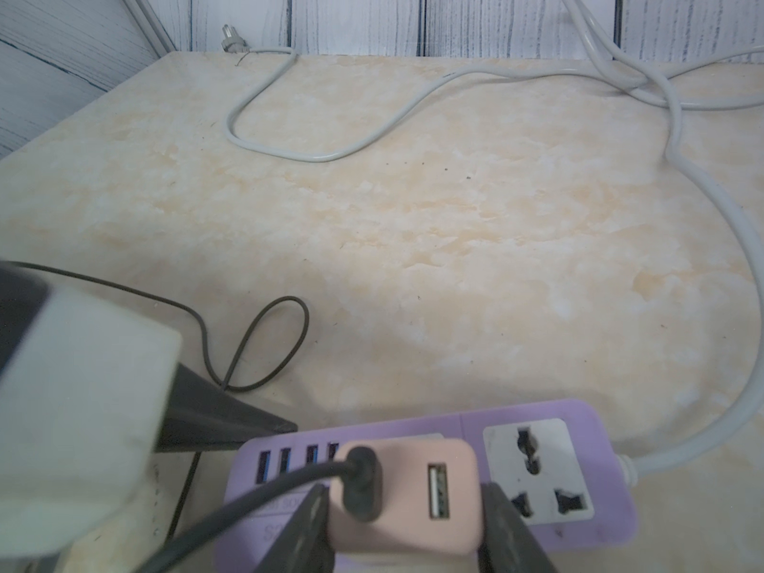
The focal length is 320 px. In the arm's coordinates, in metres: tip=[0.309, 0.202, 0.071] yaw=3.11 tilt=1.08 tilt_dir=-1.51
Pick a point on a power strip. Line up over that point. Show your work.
Power strip: at (541, 446)
Where the gripper would land: (406, 483)
Error right in the image ~ 0.046 m
Error up in the image ~ 0.014 m
Image right, in the arm's axes = (cos(yaw), sin(yaw)) = (cos(3.11), sin(3.11)) = (-1.000, 0.032)
Image up, in the arm's axes = (-sin(yaw), cos(yaw)) = (-0.032, -1.000)
Move = error right * image right + error up * image up = 0.046 * (-1.000, 0.032) + 0.014 * (-0.032, -1.000) = (-0.046, -0.013) m
Target = tip + move = (0.309, 0.202) + (-0.046, -0.013) = (0.263, 0.189) m
Distance to move = sqrt((-0.046)**2 + (-0.013)**2) = 0.048 m
Lined up already (within 0.02 m)? 0.048 >= 0.02, so no
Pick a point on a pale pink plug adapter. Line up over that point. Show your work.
Pale pink plug adapter: at (429, 520)
Where the gripper would land: (406, 483)
Error right in the image ~ 0.009 m
Error up in the image ~ -0.009 m
Image right, in the arm's axes = (cos(yaw), sin(yaw)) = (cos(3.11), sin(3.11)) = (-1.000, 0.032)
Image up, in the arm's axes = (-sin(yaw), cos(yaw)) = (-0.032, -1.000)
Move = error right * image right + error up * image up = 0.009 * (-1.000, 0.032) + (-0.009) * (-0.032, -1.000) = (-0.009, 0.009) m
Target = tip + move = (0.309, 0.202) + (-0.009, 0.009) = (0.300, 0.211) m
Distance to move = sqrt((-0.009)**2 + 0.009**2) = 0.013 m
Lined up already (within 0.02 m)? 0.013 < 0.02, so yes
